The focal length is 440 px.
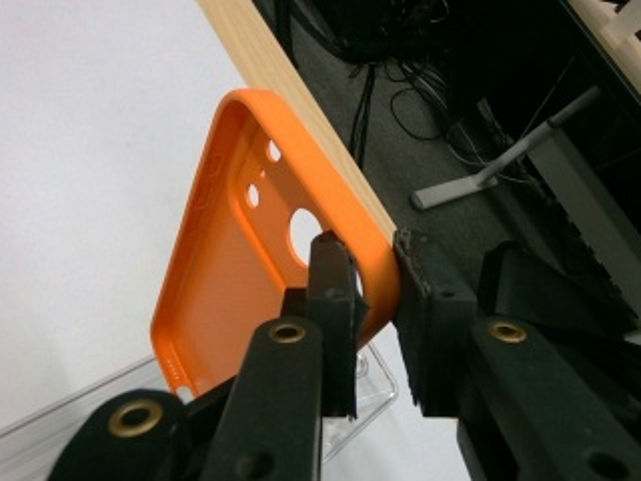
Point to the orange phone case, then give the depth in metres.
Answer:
(253, 249), 0.144 metres

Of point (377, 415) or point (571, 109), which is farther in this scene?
point (571, 109)

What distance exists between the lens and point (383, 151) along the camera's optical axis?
5.151 ft

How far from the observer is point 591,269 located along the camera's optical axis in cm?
178.4

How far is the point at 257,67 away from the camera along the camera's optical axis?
1.691 feet

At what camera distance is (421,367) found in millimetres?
77

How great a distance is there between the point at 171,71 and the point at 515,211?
166.7 cm

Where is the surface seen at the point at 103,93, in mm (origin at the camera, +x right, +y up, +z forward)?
(-186, 127, 378)

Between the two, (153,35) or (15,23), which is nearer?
(15,23)

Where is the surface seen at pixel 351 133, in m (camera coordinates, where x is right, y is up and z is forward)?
(0.111, 0.378, 1.534)

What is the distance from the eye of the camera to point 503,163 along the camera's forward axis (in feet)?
5.216

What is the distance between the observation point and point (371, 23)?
1.561 meters

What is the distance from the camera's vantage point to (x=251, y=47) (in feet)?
1.727

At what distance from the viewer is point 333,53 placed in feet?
5.508

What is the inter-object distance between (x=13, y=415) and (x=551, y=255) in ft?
6.219

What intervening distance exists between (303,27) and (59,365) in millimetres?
1638

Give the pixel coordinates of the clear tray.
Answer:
(23,429)

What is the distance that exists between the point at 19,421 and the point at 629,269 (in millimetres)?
1641

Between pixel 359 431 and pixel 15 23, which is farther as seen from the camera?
pixel 15 23
